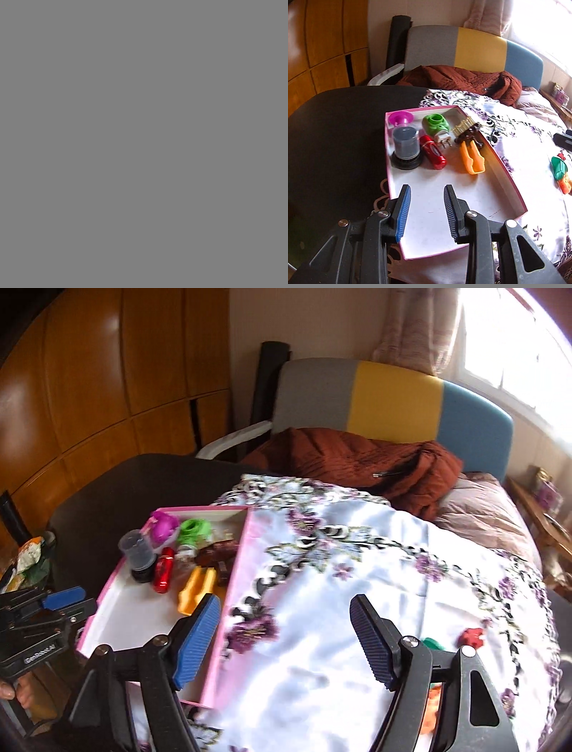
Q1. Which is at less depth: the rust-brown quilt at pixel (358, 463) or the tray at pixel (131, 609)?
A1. The tray.

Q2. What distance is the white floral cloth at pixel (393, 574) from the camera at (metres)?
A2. 0.294 m.

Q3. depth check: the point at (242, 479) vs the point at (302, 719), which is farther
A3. The point at (242, 479).

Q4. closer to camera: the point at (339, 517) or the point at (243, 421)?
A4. The point at (339, 517).

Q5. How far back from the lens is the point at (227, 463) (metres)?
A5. 0.583 m.

